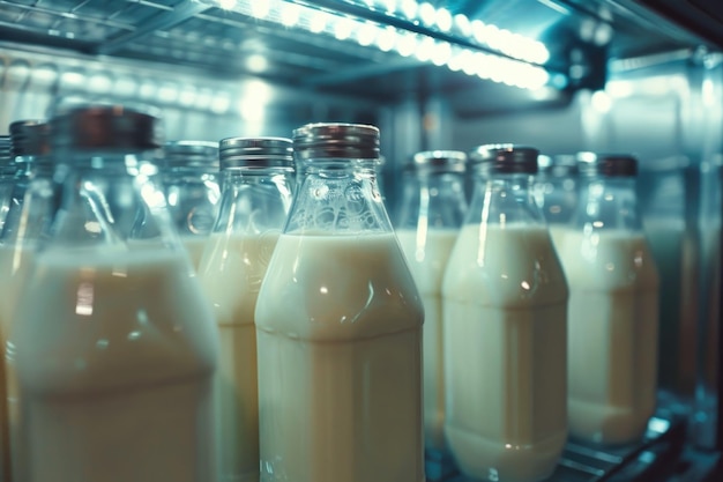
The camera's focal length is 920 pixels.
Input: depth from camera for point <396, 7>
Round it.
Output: ~50cm
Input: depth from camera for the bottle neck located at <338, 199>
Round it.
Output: ~48cm
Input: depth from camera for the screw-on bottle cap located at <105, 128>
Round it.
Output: ~38cm
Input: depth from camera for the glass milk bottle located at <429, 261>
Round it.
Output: ~58cm
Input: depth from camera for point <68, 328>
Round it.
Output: ~39cm
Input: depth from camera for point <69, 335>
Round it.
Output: ~39cm
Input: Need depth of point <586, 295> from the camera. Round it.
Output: ~61cm
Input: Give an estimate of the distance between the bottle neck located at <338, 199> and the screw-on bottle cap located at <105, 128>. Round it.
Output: ~14cm
